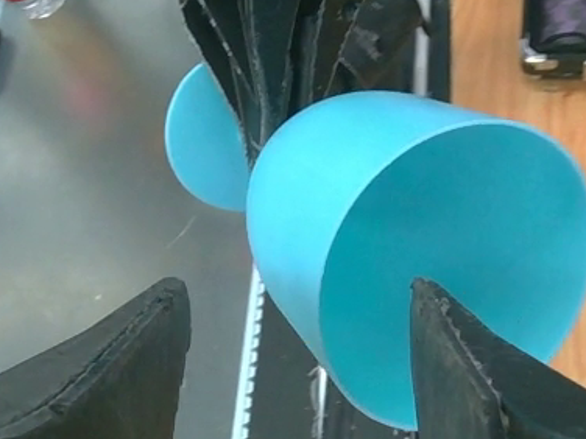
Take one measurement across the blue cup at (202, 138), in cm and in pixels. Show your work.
Real size ≈ 6.0 cm
Endpoints: (187, 75), (220, 208)
Size in the image = sqrt((220 - 187)^2 + (208 - 75)^2) = 137 px
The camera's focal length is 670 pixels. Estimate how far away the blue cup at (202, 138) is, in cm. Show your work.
Distance = focal length * real size / size in the image = 670 * 6.0 / 137 = 29.3 cm
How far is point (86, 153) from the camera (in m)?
0.62
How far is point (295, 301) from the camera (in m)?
0.16
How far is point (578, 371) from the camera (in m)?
0.44
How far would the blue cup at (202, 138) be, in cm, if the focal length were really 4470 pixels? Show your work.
Distance = focal length * real size / size in the image = 4470 * 6.0 / 137 = 195.8 cm
